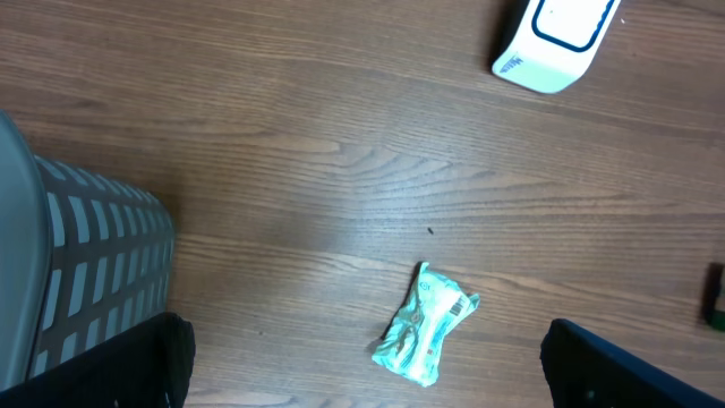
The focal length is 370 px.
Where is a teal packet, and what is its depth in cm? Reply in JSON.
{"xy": [436, 307], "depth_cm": 39.6}
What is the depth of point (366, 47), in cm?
41.7
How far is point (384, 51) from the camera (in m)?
0.419
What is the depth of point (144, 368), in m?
0.079
